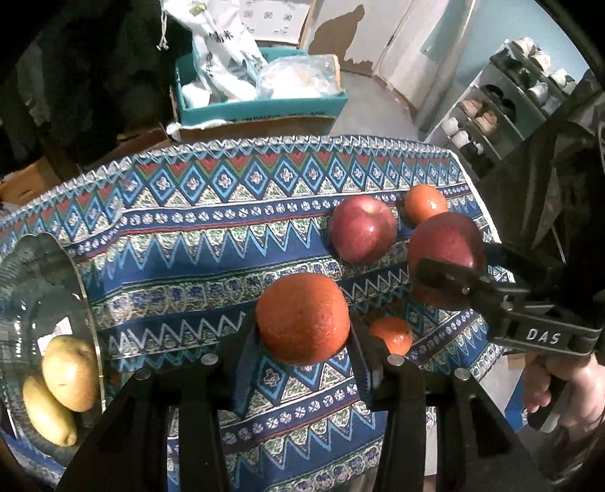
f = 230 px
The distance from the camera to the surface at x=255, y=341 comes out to 3.8 inches.
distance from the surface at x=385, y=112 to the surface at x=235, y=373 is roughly 59.9 inches
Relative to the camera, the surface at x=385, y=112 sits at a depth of 45.6 inches.
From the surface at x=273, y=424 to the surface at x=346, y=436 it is 2.8 inches.
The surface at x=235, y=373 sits 2.8 inches from the camera.
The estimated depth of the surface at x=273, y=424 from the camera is 6.4 inches.
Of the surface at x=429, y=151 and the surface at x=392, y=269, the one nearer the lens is the surface at x=392, y=269.
